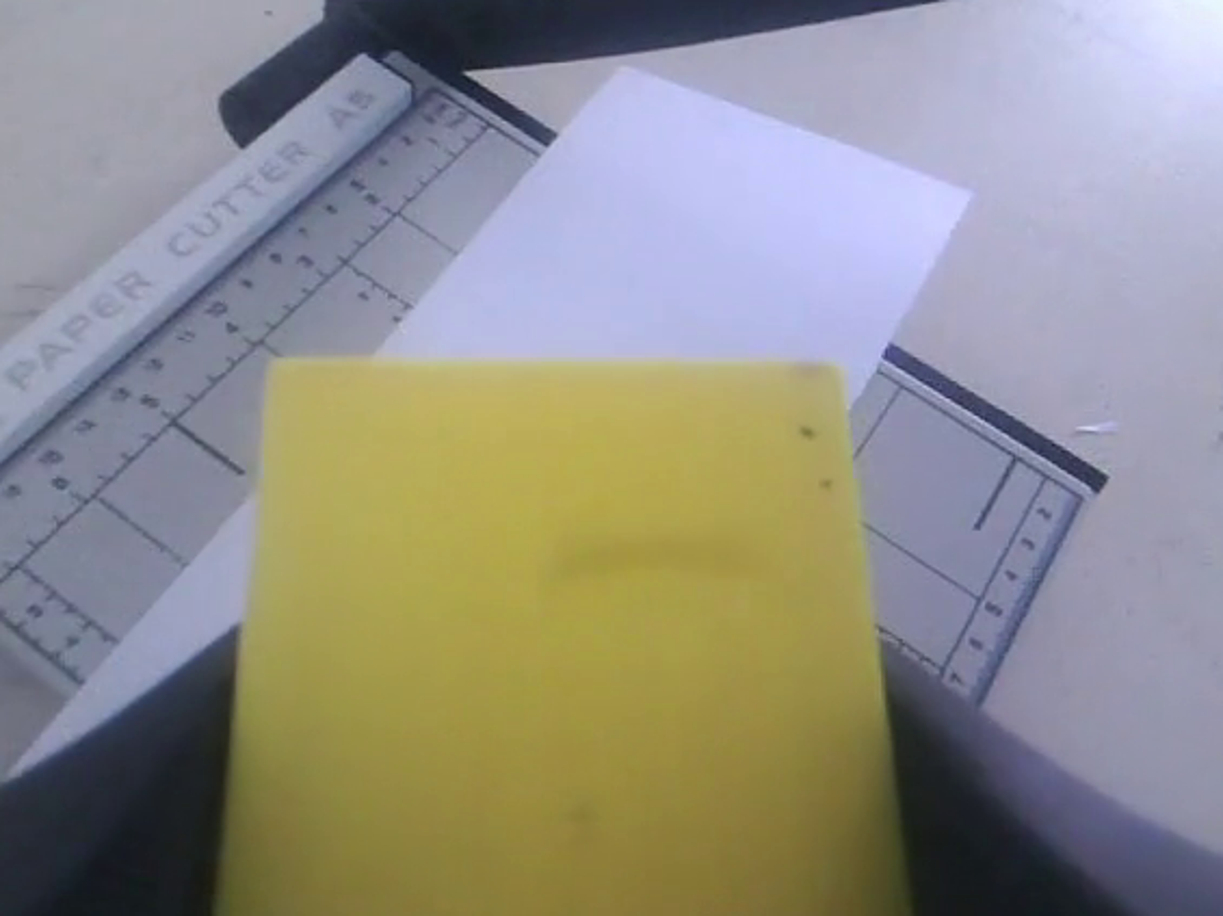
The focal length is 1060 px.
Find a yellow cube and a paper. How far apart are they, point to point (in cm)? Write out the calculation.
Yellow cube: pixel (559, 676), depth ≈ 9.9 cm
Paper: pixel (685, 234), depth ≈ 28.5 cm
Offset across the image ≈ 8.7 cm
Depth offset = 28.5 − 9.9 = 18.6 cm
Straight-line distance = √(offset across the image² + depth offset²) = √(8.7² + 18.6²) = 20.5 cm
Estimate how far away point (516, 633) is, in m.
0.100
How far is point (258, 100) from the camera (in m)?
0.291
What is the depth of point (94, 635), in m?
0.223
